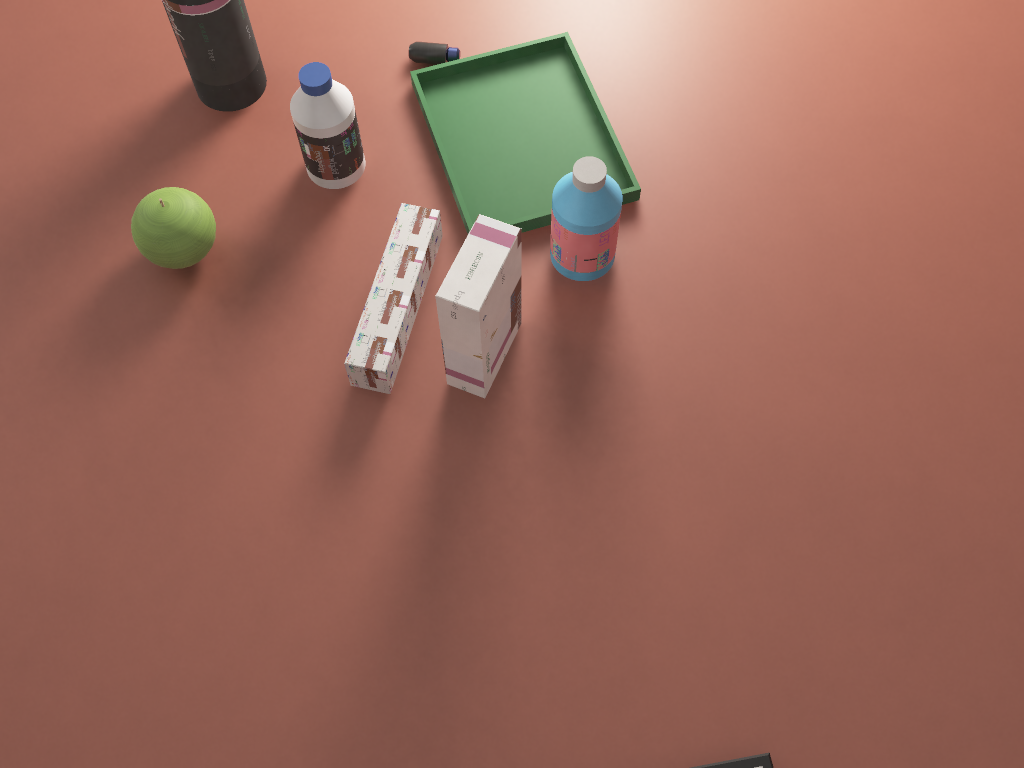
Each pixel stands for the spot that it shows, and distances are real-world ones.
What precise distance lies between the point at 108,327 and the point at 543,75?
0.523 meters

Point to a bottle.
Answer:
(585, 221)

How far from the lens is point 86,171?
1.162 m

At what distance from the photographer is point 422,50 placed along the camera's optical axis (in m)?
1.205

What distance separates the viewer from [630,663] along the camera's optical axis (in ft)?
3.047

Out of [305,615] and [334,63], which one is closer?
[305,615]

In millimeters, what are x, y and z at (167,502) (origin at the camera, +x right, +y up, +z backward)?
(-306, -105, -996)

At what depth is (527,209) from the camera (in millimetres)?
1132

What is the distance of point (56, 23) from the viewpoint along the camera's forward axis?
49.42 inches

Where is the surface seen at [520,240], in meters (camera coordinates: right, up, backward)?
(0.007, 0.121, -0.946)

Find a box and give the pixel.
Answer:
(394, 299)

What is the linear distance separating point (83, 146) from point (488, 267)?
526mm

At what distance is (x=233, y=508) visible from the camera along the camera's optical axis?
3.258ft

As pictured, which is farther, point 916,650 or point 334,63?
point 334,63

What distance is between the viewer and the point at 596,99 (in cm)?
117.5

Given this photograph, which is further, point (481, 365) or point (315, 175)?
point (315, 175)

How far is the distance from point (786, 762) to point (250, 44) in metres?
0.849

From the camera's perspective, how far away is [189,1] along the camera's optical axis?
1.057 meters

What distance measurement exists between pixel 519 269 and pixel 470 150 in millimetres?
238
